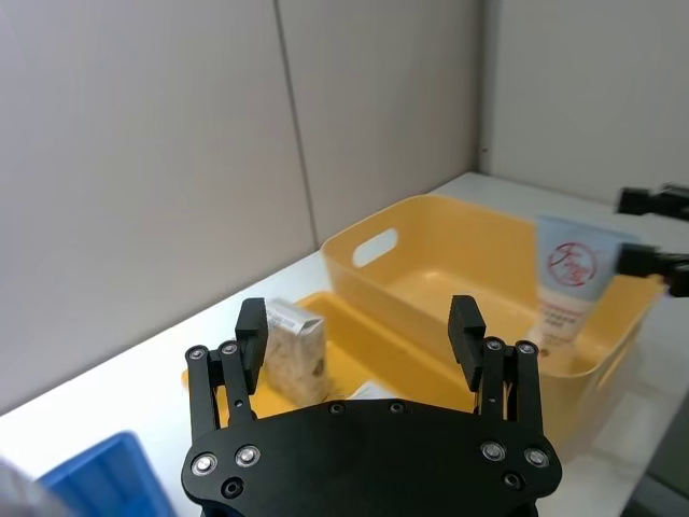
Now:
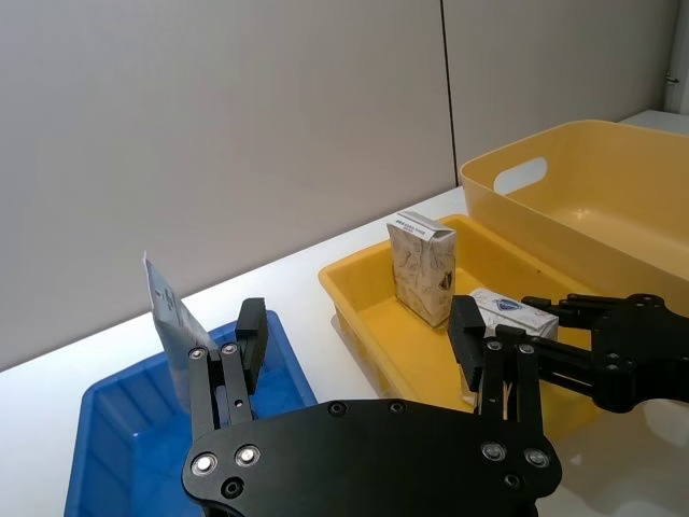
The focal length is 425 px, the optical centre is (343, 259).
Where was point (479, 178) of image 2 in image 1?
[339, 255]
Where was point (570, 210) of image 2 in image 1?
[420, 271]
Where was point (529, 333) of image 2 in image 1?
hidden
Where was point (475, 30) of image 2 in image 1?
[324, 108]
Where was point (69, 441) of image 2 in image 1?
out of view
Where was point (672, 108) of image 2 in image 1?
[484, 170]
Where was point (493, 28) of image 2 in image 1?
[340, 106]
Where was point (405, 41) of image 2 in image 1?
[258, 118]
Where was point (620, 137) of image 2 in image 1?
[454, 211]
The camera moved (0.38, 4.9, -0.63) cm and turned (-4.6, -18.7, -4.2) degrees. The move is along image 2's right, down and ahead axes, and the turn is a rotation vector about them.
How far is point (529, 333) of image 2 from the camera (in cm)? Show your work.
In image 1: hidden, so can't triangulate
Estimated depth ≈ 25.3 cm
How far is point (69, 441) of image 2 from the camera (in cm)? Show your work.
In image 1: out of view, so can't triangulate
Estimated depth ≈ 37.5 cm
